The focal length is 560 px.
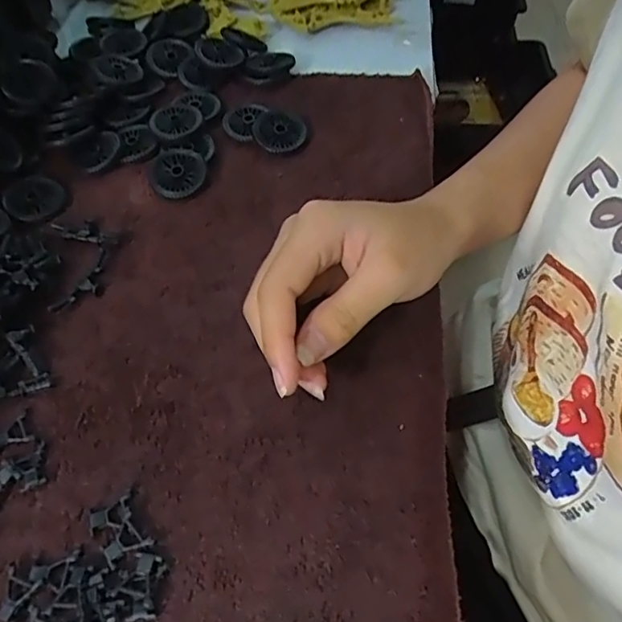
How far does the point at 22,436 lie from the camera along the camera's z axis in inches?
10.65

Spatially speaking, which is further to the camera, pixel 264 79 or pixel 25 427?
pixel 264 79

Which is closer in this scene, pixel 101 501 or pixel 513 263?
pixel 101 501

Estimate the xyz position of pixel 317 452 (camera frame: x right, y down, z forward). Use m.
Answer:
(0.003, 0.066, 0.264)

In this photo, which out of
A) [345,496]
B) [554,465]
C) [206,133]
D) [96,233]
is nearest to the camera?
[345,496]

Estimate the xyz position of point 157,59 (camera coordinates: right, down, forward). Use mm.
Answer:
(-116, -190, 425)

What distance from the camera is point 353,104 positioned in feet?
1.343

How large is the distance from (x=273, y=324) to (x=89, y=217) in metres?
0.177

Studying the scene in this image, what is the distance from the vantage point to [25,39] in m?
0.399

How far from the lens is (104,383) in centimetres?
28.8

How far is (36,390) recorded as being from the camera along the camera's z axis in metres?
0.284

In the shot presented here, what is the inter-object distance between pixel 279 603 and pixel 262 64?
0.357m

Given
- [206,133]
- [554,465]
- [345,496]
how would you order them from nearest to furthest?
1. [345,496]
2. [554,465]
3. [206,133]

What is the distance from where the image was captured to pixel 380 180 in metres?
0.366

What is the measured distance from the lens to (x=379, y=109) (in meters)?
0.403

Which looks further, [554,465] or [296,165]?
[296,165]

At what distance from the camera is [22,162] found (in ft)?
1.212

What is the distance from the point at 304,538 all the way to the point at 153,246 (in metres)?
0.190

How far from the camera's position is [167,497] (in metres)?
0.254

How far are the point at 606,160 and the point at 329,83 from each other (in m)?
0.227

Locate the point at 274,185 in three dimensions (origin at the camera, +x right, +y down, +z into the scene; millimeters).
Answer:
(-24, -82, 365)

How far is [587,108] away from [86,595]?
322 millimetres

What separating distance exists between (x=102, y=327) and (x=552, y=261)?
243mm
